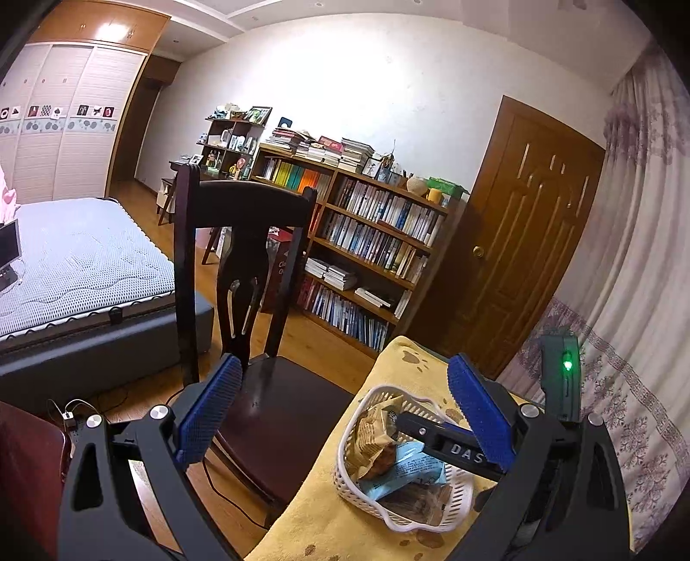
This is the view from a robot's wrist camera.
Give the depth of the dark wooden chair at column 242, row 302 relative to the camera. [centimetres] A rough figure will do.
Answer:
Approx. 64 cm
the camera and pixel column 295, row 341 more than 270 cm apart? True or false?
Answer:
False
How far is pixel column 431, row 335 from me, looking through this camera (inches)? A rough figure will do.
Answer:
Approx. 72 in
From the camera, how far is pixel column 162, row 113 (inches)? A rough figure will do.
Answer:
Approx. 125 in
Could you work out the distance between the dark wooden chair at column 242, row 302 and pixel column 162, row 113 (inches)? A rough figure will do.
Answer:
Approx. 194 in
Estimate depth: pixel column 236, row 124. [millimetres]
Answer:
Approx. 2187 mm
